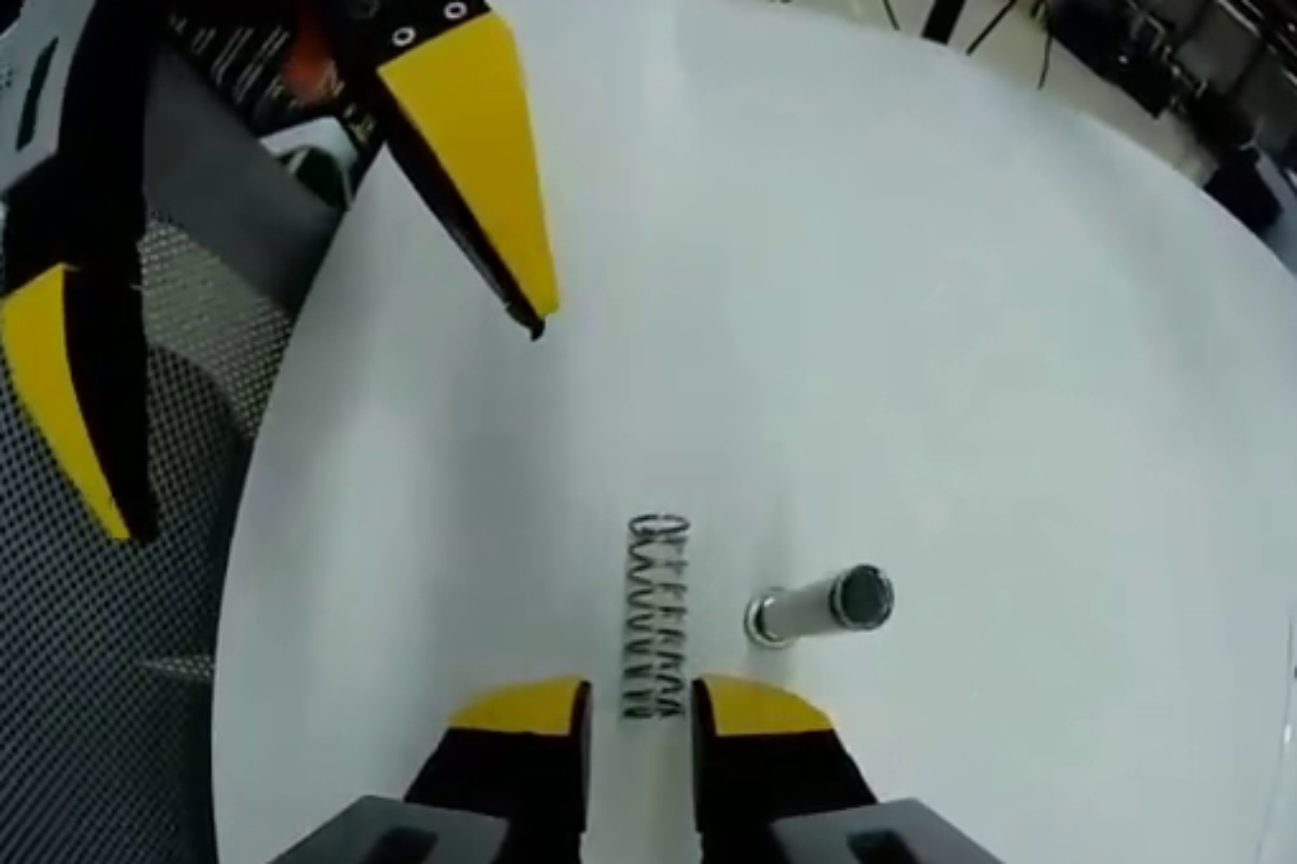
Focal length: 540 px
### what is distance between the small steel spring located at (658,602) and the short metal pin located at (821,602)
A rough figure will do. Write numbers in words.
two inches

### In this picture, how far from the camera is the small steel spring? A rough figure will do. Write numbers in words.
five inches

